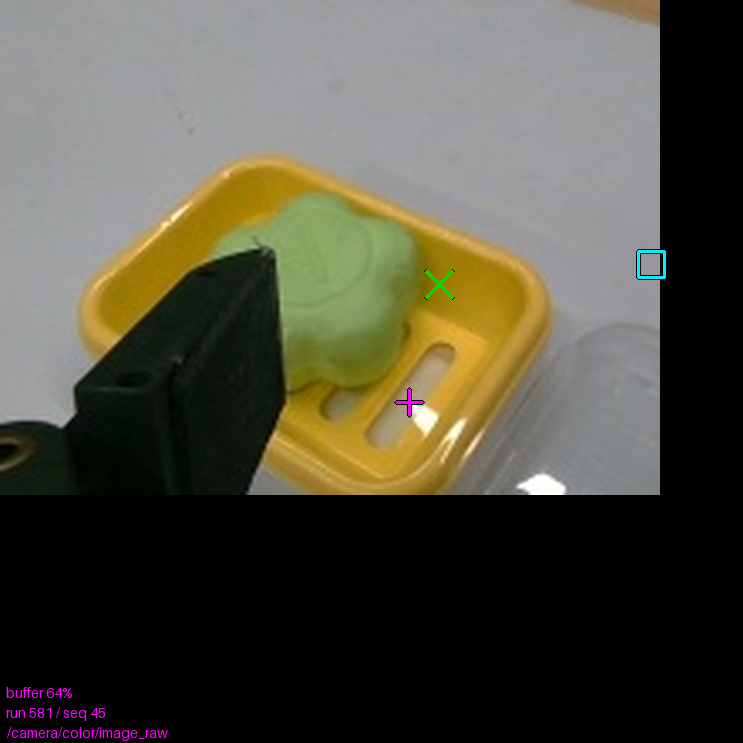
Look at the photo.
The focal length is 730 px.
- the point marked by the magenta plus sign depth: 22.7 centimeters
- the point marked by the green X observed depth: 24.2 centimeters
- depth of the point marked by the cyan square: 25.6 centimeters
